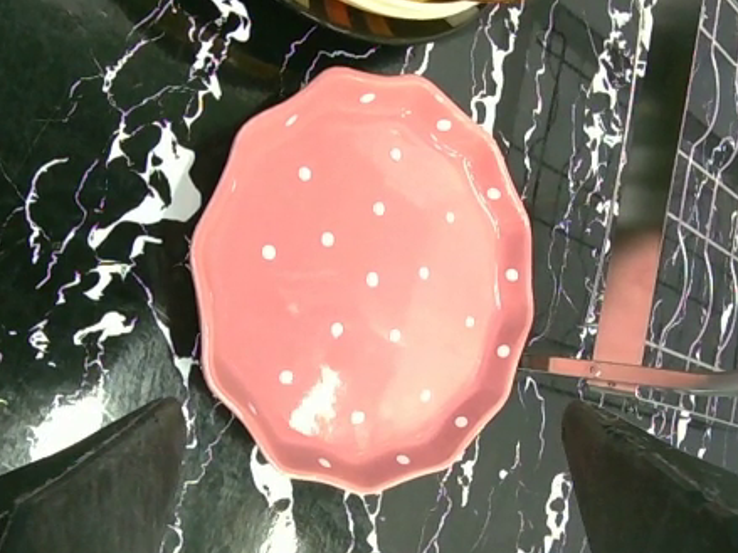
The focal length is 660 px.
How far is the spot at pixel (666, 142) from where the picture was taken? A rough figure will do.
364 mm
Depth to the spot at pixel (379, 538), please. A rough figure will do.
335 mm
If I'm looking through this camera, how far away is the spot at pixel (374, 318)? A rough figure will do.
321 mm
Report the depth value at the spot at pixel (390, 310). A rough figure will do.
326 mm
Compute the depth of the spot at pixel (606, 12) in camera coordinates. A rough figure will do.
444 mm
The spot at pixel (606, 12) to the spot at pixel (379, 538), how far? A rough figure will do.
366 mm
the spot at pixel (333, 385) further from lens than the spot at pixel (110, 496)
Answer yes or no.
Yes
